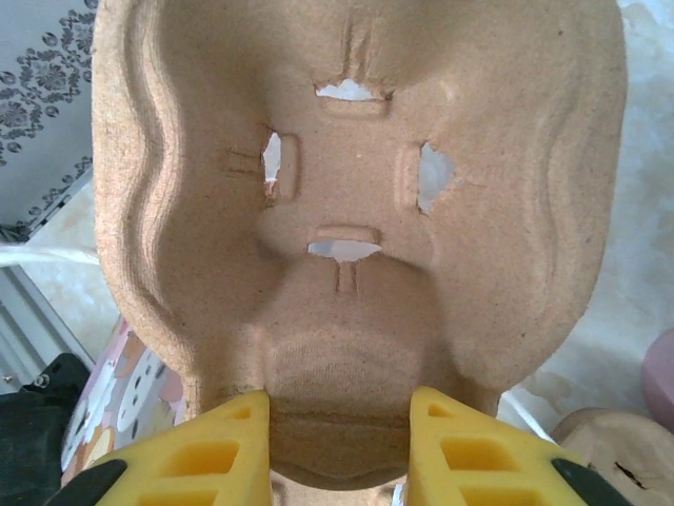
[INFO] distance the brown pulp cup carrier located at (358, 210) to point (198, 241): 46 millimeters
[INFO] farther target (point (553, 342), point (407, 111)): point (407, 111)
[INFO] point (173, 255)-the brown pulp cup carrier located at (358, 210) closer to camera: point (173, 255)
